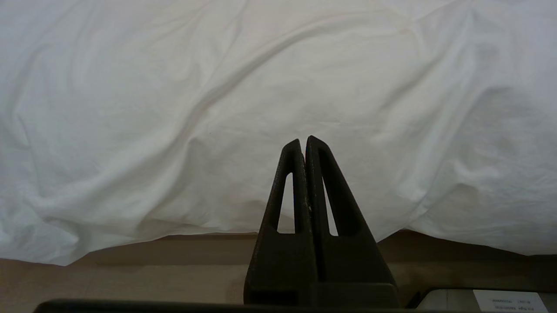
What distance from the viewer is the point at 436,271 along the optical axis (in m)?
0.726

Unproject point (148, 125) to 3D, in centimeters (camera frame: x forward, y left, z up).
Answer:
(30.0, 13.7, 3.7)

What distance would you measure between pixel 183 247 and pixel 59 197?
436 millimetres

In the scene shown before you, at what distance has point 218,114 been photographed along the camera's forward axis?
0.292 meters

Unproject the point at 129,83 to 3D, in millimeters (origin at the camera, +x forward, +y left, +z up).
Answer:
(304, 160, 83)

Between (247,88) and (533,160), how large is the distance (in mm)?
305

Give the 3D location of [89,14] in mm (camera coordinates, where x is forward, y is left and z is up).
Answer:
(349, 234, 181)

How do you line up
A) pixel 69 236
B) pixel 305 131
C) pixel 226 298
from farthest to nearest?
pixel 226 298 → pixel 69 236 → pixel 305 131

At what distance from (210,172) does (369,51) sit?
212mm

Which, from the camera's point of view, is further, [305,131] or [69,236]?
[69,236]

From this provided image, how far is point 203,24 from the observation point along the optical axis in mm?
323

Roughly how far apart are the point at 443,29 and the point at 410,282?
0.628m

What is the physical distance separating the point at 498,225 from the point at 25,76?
569mm

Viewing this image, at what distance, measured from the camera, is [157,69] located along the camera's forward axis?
0.999ft

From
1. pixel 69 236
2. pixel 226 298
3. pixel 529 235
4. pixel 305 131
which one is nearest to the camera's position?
pixel 305 131

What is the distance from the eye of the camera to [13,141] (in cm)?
32.0

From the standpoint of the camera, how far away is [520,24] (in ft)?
1.000

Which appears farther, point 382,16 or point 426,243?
point 426,243

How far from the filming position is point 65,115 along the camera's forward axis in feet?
1.008

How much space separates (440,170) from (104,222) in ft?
1.279

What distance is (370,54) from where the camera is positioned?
0.954 feet

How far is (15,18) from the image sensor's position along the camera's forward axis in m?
0.351

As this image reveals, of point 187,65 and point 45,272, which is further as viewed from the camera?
point 45,272
